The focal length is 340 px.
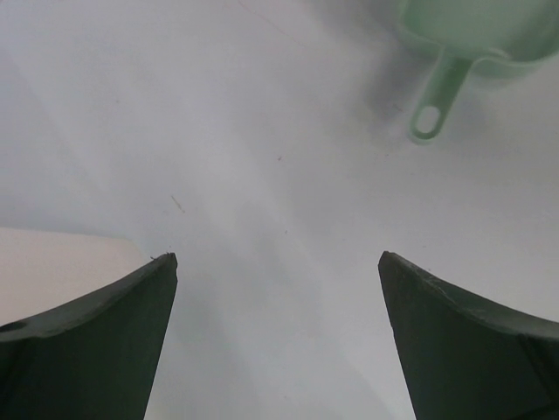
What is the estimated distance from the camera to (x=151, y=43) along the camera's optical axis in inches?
14.72

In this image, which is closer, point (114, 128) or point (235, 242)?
point (235, 242)

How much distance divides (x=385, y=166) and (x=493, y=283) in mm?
130

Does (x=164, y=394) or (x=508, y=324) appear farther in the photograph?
(x=164, y=394)

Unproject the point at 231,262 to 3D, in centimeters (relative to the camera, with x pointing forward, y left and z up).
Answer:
(34.4, 5.3, -4.7)

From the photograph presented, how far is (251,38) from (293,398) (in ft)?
1.168

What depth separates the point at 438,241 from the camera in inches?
11.35

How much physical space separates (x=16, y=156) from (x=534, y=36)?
1.880 feet

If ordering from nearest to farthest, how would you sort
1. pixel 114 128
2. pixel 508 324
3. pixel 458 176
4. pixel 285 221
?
pixel 508 324 < pixel 458 176 < pixel 285 221 < pixel 114 128

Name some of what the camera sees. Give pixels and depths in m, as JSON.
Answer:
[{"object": "dustpan", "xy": [476, 36], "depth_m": 0.279}]

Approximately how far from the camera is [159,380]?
0.368 metres

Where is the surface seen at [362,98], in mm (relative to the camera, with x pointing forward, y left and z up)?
(307, -72, 106)

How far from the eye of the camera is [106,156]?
15.39 inches

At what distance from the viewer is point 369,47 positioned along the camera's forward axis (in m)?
0.305

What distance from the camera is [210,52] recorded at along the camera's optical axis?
35.3cm

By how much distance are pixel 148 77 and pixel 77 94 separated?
103 millimetres

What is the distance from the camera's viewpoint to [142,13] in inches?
14.86

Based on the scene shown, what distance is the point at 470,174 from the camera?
28.1 cm
